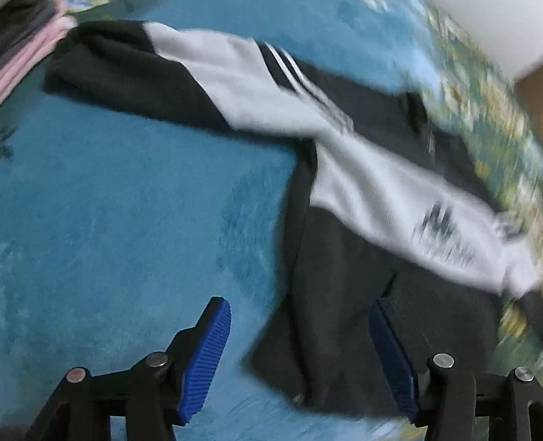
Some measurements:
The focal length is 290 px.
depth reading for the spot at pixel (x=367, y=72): 44.0 cm
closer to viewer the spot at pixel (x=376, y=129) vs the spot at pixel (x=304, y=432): the spot at pixel (x=304, y=432)
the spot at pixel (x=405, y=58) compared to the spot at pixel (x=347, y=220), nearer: the spot at pixel (x=347, y=220)
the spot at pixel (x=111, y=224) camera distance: 23.3 cm
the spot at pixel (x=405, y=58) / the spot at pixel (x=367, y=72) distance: 17.7 cm
